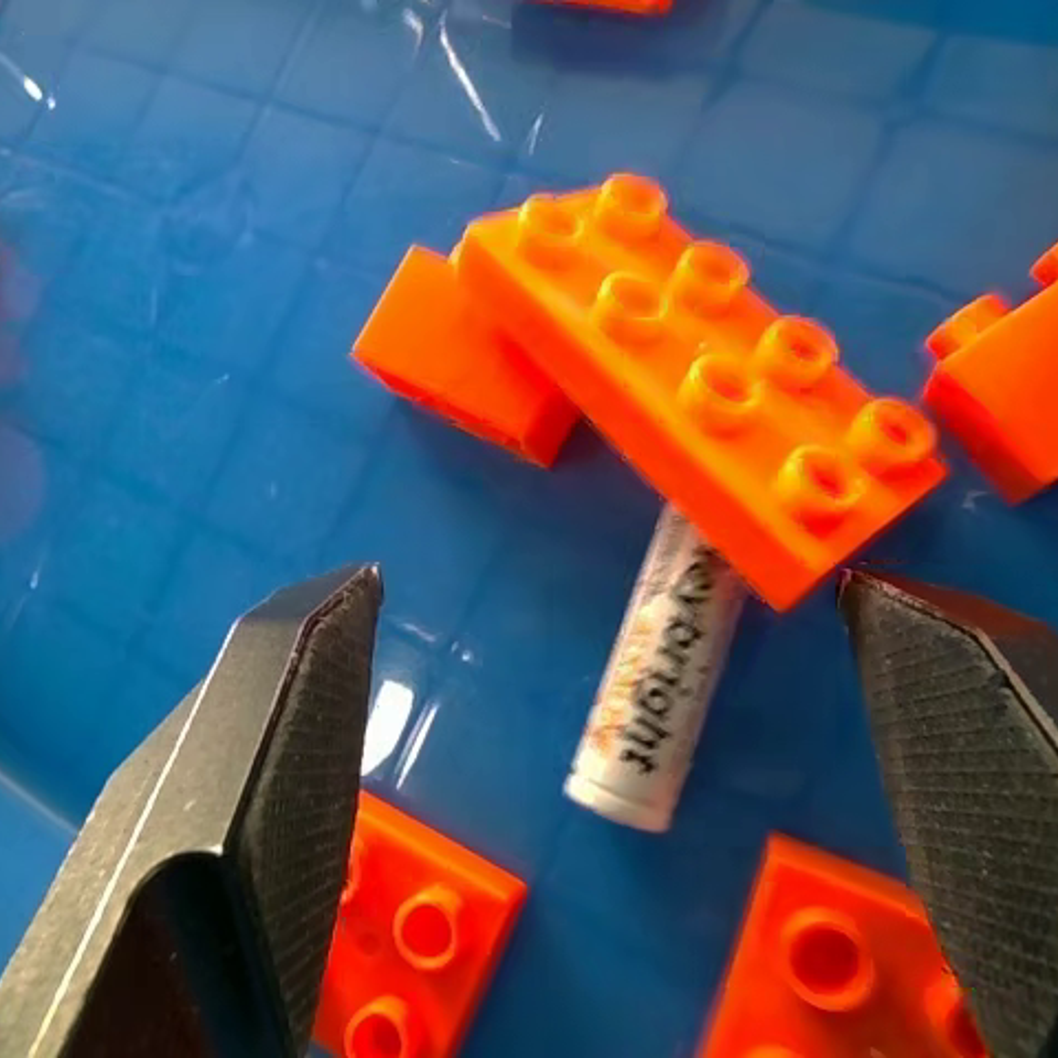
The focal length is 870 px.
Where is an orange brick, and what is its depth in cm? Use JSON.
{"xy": [719, 395], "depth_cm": 10.0}
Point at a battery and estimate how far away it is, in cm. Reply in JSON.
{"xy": [631, 761], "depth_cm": 11.1}
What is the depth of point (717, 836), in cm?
11.6
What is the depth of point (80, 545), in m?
0.16
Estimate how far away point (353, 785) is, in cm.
8.5
